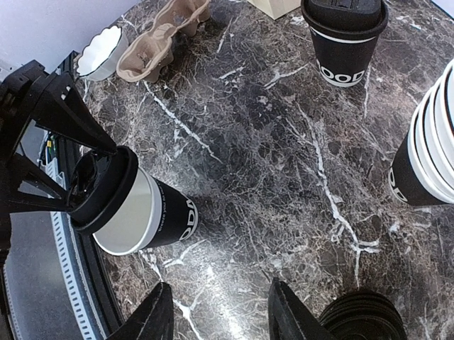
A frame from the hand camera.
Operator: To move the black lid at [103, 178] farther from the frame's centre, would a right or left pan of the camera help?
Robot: right
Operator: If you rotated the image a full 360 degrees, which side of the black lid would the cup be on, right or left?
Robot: right
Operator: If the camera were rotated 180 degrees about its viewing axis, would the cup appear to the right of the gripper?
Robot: no
